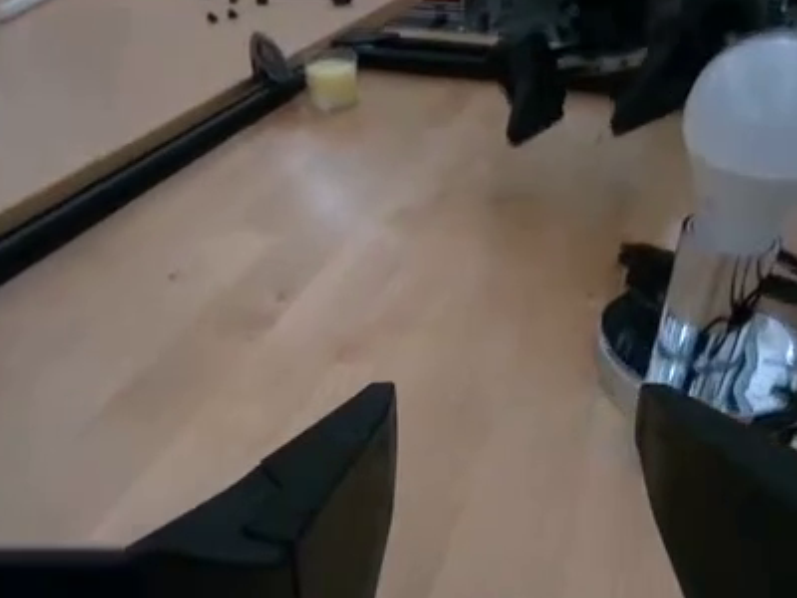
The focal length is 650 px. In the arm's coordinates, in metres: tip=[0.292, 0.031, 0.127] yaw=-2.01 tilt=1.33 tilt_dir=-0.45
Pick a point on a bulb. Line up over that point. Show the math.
Bulb: at (772, 112)
Spot straight below the gripper: below the picture
Gap right in the picture ≈ 0.106 m
Gap up in the picture ≈ 0.155 m
Picture right, in the arm's axes = (cos(yaw), sin(yaw)) = (cos(-2.01), sin(-2.01)) = (-0.425, -0.905)
Picture up, in the arm's axes = (-sin(yaw), cos(yaw)) = (0.905, -0.425)
Move = gap right * picture right + gap up * picture up = 0.106 * (-0.425, -0.905) + 0.155 * (0.905, -0.425) = (0.095, -0.162) m
New position = tip + move = (0.292, 0.031) + (0.095, -0.162) = (0.387, -0.131) m
Distance to move = sqrt(0.095^2 + (-0.162)^2) = 0.188 m
Lined up to begin with (within 0.02 m)? 0.188 >= 0.02, so no
